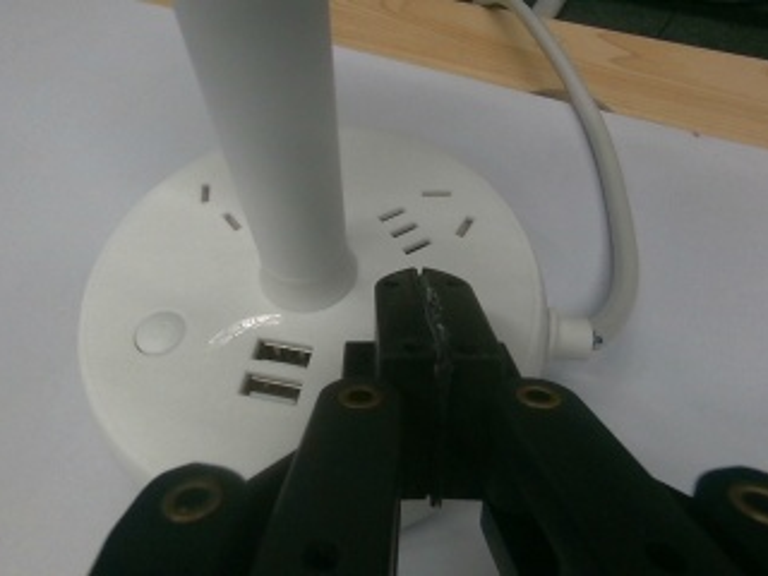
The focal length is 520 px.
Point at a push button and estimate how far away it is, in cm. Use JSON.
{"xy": [157, 332], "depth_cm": 12.5}
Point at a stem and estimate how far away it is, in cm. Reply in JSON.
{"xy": [267, 145], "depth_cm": 9.0}
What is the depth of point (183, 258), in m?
0.14
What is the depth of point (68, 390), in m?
0.15
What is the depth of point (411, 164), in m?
0.15
